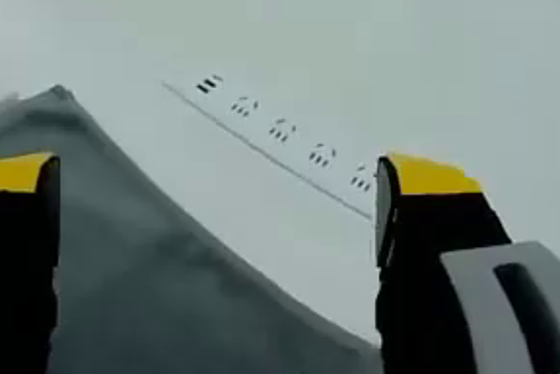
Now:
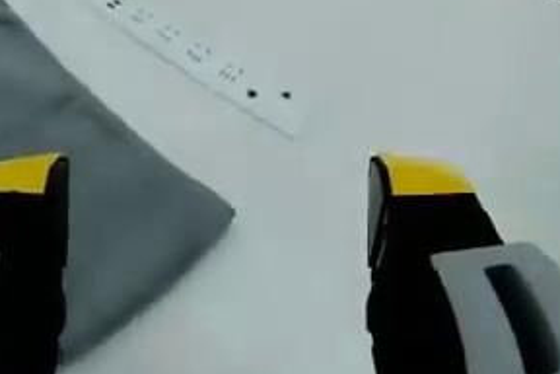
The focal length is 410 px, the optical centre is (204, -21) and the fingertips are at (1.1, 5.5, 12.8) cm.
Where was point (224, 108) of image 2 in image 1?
[326, 205]
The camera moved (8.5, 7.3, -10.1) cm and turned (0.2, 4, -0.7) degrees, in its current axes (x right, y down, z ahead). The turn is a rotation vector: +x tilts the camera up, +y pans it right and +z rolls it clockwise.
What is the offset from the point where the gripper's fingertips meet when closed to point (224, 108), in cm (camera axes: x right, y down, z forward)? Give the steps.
Same point in image 1: (326, 205)
Lens distortion: too large to triangulate
Depth ≈ 36.8 cm
Right of the camera ≈ 1.9 cm
Down from the camera ≈ 12.0 cm
Offset = (right, down, depth) − fingertips = (1.9, 12.0, 36.8) − (1.1, 5.5, 12.8) = (0.8, 6.5, 24.0) cm
Would the fingertips close on that exact spot? no
